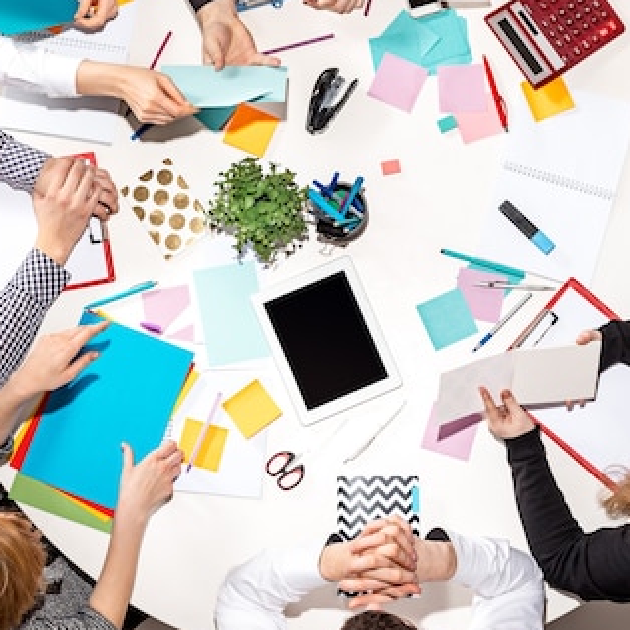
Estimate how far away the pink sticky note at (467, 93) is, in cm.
200.6
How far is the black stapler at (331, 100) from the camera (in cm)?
196.8
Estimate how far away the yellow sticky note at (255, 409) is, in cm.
185.5
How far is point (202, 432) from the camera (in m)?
1.849
